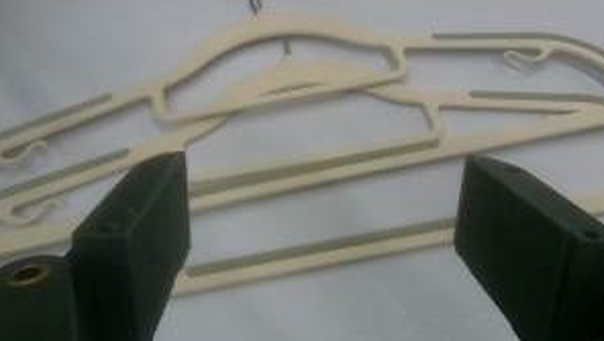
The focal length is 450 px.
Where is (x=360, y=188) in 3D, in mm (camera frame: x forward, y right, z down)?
(244, 31, 10)

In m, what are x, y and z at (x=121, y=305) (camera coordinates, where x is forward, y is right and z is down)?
(0.069, -0.028, 0.021)

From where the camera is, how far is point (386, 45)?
287 millimetres

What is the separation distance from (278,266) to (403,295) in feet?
0.203

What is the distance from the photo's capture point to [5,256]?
0.708ft

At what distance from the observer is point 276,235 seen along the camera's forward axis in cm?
23.0

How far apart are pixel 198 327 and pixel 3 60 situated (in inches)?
8.38

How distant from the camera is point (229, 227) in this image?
23.1cm

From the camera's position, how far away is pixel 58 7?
0.294 metres

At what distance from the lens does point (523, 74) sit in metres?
0.281

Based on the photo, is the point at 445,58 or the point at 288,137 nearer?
the point at 288,137

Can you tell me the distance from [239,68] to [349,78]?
0.069 meters

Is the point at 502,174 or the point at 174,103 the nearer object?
the point at 502,174

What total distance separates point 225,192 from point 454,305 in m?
0.127

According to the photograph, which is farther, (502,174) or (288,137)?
(288,137)

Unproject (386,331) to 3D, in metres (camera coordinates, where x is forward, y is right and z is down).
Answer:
(0.212, 0.039, 0.075)

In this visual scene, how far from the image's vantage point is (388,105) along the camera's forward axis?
26.8 centimetres

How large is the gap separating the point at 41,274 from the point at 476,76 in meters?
0.271

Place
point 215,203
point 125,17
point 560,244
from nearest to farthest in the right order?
point 560,244 < point 215,203 < point 125,17

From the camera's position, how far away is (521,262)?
0.266 ft

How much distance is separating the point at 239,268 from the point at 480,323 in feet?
0.386

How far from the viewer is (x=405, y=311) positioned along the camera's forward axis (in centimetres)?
21.7

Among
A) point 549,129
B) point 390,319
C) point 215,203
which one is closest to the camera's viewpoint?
point 390,319
